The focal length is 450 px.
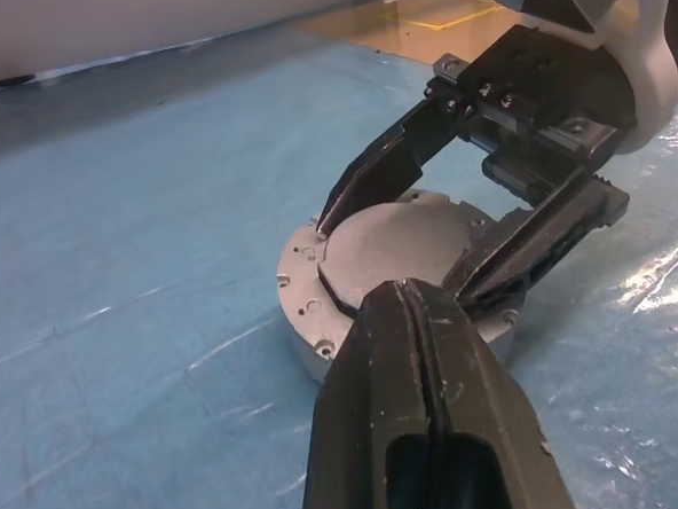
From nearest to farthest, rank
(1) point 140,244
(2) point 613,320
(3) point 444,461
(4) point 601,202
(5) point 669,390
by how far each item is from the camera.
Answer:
(3) point 444,461, (4) point 601,202, (5) point 669,390, (2) point 613,320, (1) point 140,244

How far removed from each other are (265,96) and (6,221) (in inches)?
9.48

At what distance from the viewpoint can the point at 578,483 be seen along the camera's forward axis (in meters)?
0.14

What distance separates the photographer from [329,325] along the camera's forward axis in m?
0.16

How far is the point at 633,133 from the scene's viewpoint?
0.500 ft

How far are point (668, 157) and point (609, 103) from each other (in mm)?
188

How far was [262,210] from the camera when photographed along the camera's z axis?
283 mm

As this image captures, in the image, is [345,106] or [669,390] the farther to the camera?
[345,106]

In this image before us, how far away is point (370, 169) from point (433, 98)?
0.04 metres

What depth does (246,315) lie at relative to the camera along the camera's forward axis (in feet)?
0.70

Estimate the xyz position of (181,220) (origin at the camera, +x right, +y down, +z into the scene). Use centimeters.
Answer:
(-9.8, -2.1, 28.3)

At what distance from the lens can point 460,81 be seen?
16.6 centimetres

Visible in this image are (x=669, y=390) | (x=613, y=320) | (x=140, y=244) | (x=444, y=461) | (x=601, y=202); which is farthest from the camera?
(x=140, y=244)

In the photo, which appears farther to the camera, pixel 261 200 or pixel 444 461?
pixel 261 200

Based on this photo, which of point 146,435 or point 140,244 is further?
point 140,244

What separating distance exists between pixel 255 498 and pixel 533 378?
0.360 ft

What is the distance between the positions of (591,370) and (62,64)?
66.1 cm

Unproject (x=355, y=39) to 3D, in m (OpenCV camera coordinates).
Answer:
(0.021, -0.272, 0.565)

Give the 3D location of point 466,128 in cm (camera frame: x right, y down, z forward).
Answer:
(5.3, -5.2, 18.5)

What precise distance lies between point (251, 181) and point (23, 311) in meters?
0.15

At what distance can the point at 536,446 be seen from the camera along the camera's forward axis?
0.06m

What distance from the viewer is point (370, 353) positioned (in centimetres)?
7.1

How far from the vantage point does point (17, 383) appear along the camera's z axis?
195mm
